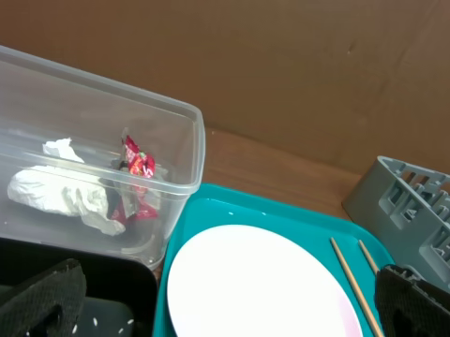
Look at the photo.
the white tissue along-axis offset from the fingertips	6.7 in.
